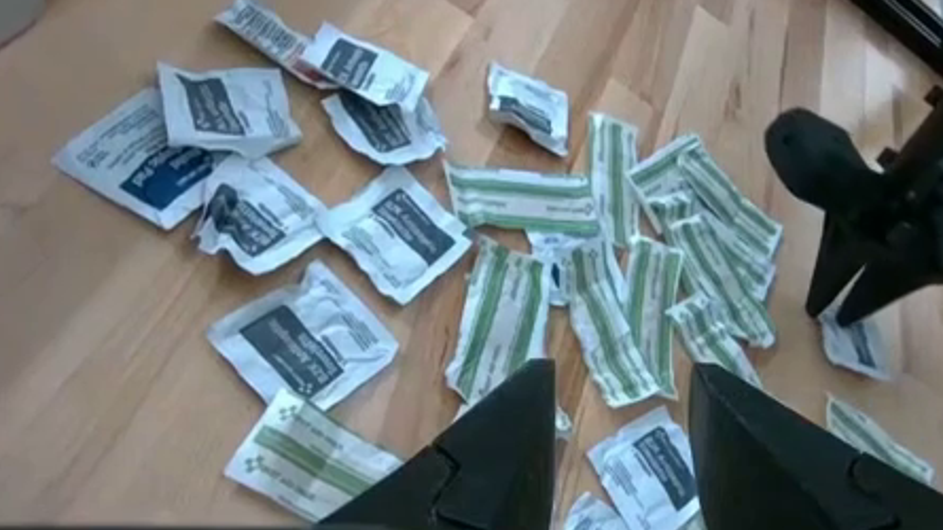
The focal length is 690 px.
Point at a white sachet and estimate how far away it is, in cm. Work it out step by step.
Location: (227, 107)
Endpoints: (164, 109), (289, 114)
Size in the image = sqrt((289 - 164)^2 + (114 - 109)^2) = 125 px
Real size ≈ 5.0 cm
Distance from the camera = focal length * real size / size in the image = 690 * 5.0 / 125 = 27.6 cm
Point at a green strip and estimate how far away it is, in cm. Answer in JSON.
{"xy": [321, 467], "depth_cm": 24.6}
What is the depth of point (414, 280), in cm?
29.9
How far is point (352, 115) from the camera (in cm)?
32.0
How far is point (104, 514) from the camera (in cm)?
21.0
